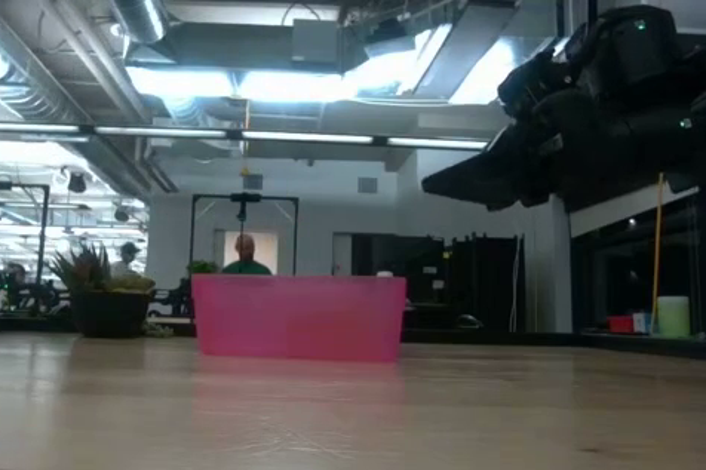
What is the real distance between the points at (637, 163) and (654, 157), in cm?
1.3
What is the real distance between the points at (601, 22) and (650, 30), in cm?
3.5
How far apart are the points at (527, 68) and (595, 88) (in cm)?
7.2
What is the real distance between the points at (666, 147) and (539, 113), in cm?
12.3
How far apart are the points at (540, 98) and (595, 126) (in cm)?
8.0
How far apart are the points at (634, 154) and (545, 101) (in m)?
0.111
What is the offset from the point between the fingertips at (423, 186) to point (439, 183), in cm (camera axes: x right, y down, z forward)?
1.1, -0.1, -1.0
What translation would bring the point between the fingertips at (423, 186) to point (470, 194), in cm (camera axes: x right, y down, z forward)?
3.4, 1.0, -1.8
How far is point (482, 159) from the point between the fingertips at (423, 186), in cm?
5.1
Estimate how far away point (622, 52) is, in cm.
38.4
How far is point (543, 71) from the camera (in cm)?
36.9
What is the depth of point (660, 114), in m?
0.373
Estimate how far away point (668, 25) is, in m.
0.395
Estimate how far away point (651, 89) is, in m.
0.390
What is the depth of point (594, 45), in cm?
40.0
